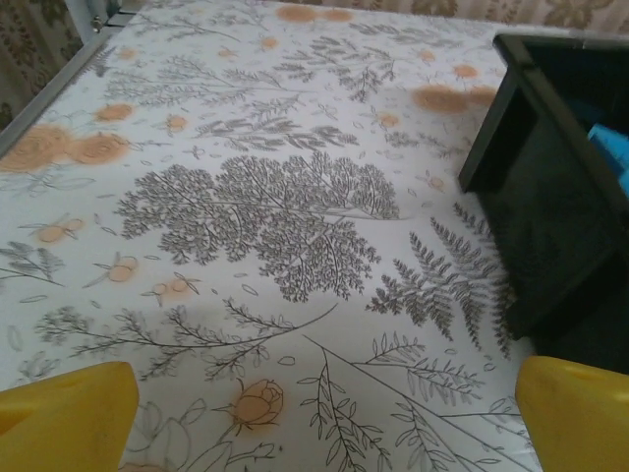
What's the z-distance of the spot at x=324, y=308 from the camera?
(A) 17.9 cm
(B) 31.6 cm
(A) 17.9 cm
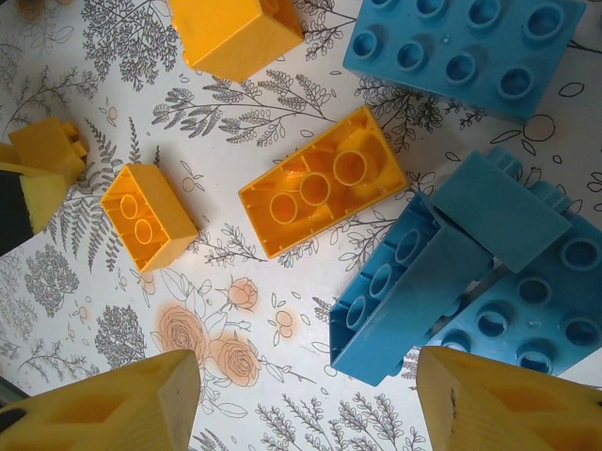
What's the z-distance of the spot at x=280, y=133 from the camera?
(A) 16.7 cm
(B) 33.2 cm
(A) 16.7 cm
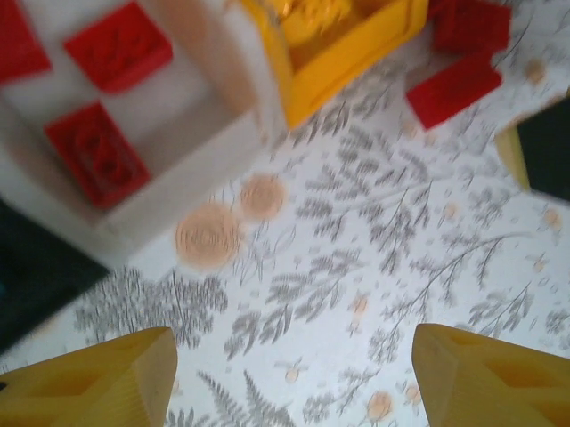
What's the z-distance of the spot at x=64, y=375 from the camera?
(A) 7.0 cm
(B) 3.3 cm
(A) 7.0 cm
